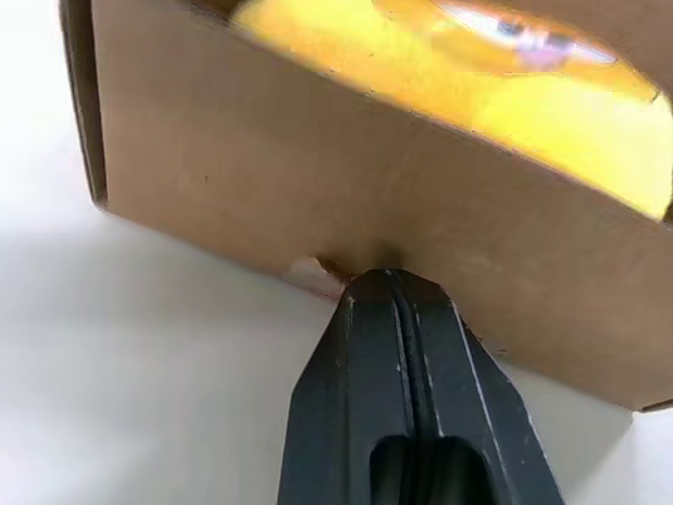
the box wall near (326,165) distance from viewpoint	74 mm.
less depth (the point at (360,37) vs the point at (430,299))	The point at (430,299).
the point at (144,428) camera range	93 mm.
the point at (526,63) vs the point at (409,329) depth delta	30 mm.
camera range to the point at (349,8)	101 mm.
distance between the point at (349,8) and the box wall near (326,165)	47 mm.
